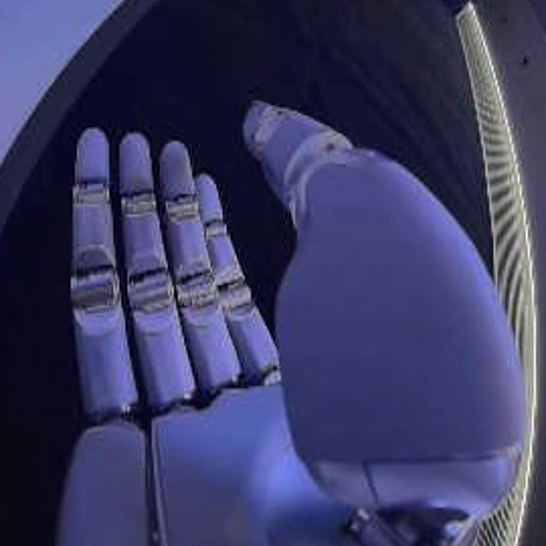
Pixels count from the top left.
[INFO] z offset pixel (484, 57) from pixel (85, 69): 1.4 m
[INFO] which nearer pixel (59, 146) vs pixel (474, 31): pixel (59, 146)
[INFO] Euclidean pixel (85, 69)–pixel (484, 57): 2.8 m
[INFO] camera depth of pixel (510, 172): 1.4 m
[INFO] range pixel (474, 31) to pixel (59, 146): 3.1 m
